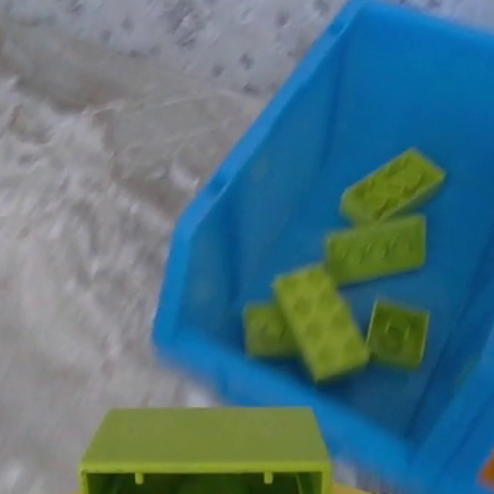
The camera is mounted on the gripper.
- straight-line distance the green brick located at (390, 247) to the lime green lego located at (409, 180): 2.4 inches.
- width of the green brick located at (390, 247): 1.3 inches.
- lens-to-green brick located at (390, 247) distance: 14.2 inches.
